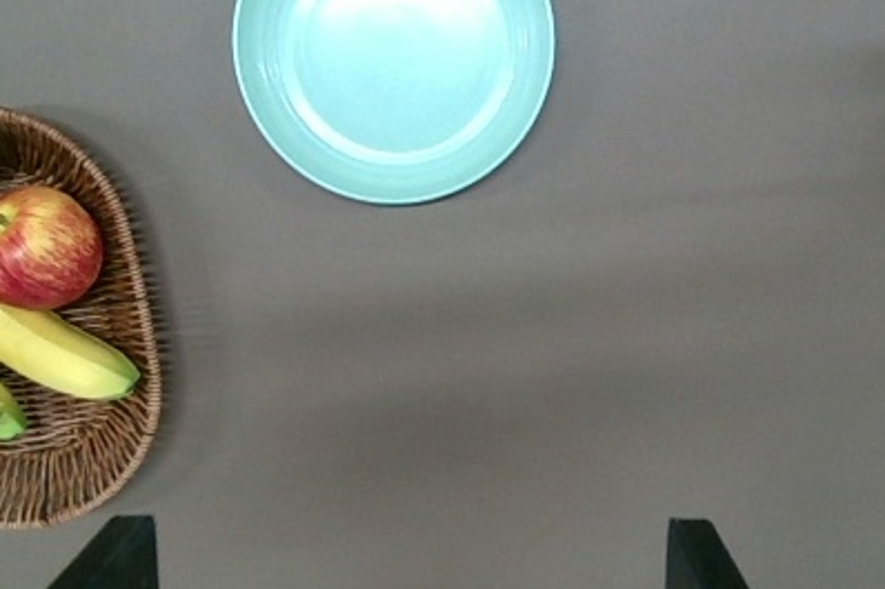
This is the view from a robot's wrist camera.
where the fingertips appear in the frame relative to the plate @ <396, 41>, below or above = below
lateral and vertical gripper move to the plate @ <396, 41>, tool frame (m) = left: 0.04, up: 0.14
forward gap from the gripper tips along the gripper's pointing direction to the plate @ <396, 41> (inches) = 15
